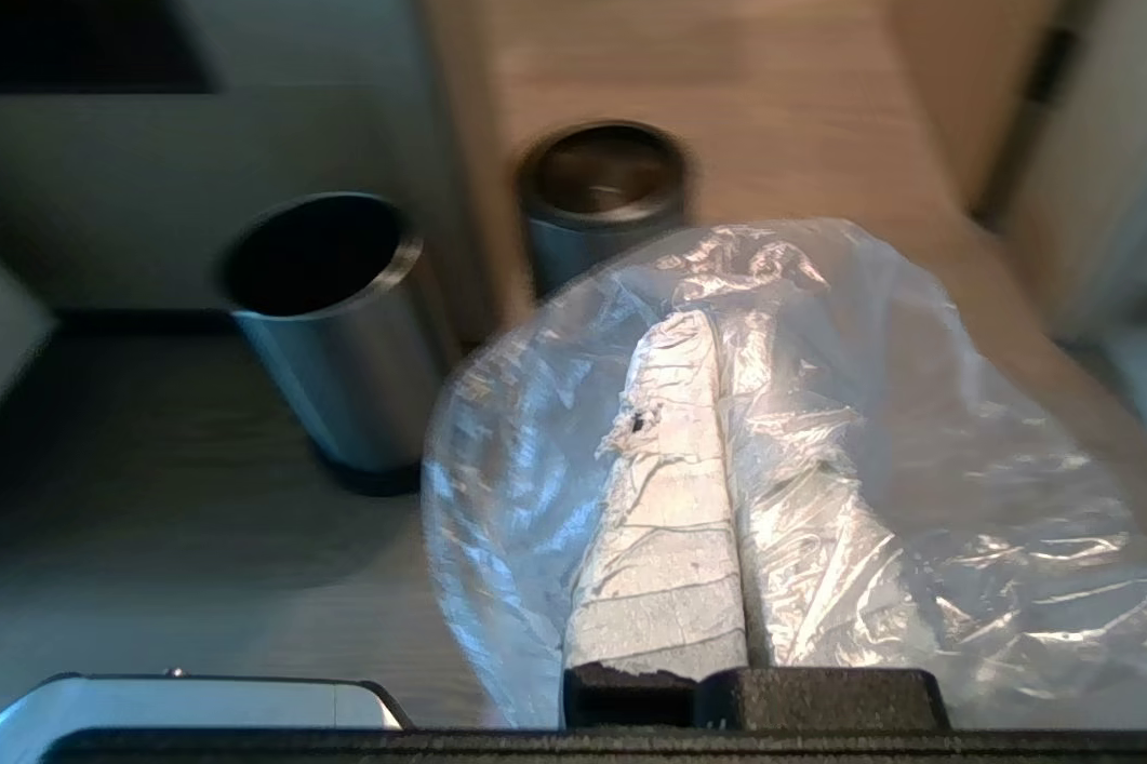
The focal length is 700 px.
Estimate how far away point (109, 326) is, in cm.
105.2
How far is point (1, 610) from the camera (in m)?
0.793
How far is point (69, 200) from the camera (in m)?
0.855
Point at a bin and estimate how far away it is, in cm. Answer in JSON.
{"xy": [359, 382], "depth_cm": 73.2}
